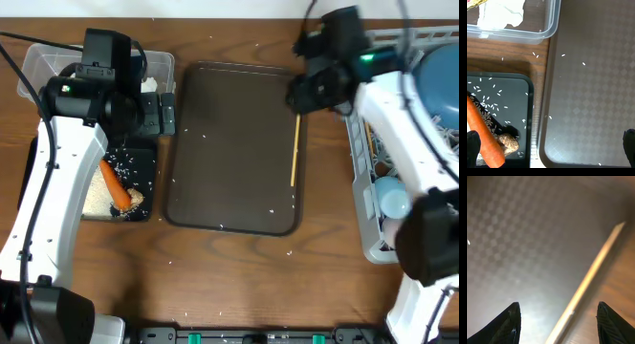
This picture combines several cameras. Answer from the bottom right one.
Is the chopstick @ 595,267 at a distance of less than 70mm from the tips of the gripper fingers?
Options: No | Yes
No
